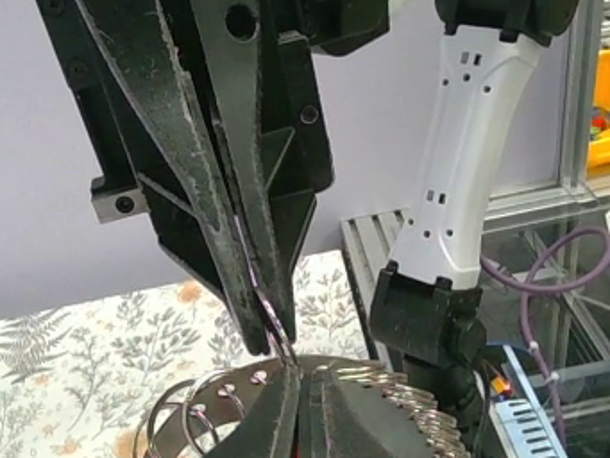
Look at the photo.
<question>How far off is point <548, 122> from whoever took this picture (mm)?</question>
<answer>That's 855 millimetres.</answer>
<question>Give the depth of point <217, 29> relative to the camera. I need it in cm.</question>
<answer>About 18 centimetres from the camera.</answer>
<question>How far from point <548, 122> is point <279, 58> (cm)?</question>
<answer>Roughly 72 centimetres in a straight line.</answer>
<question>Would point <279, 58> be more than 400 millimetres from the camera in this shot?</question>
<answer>no</answer>
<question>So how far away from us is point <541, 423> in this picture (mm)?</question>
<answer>Approximately 600 millimetres.</answer>
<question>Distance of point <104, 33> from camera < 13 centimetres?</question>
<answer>no</answer>
